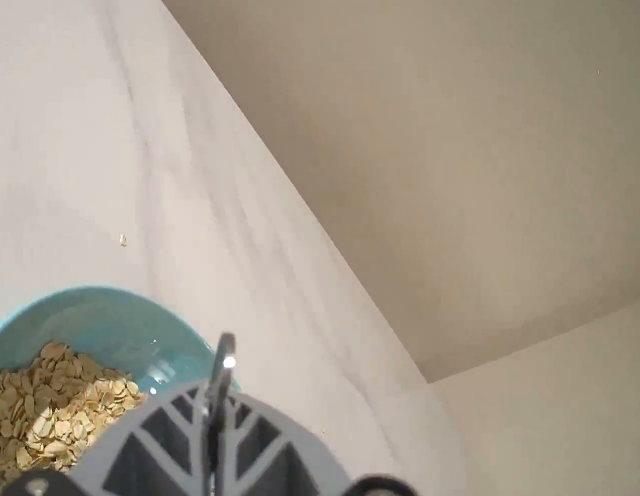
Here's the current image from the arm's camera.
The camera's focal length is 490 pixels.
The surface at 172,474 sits 8 centimeters from the camera.
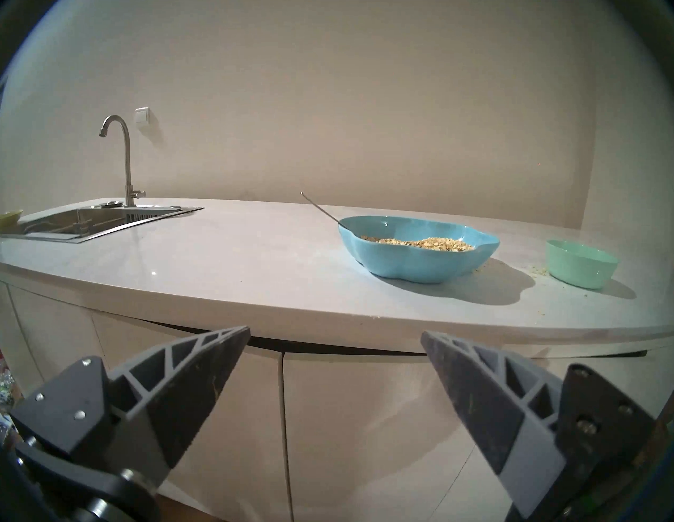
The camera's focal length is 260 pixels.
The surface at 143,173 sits 119 centimeters from the camera.
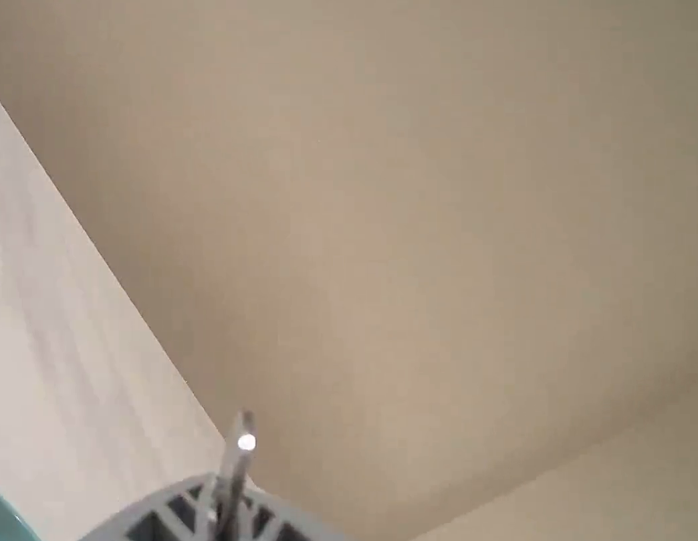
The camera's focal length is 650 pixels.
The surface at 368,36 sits 93 centimeters from the camera.
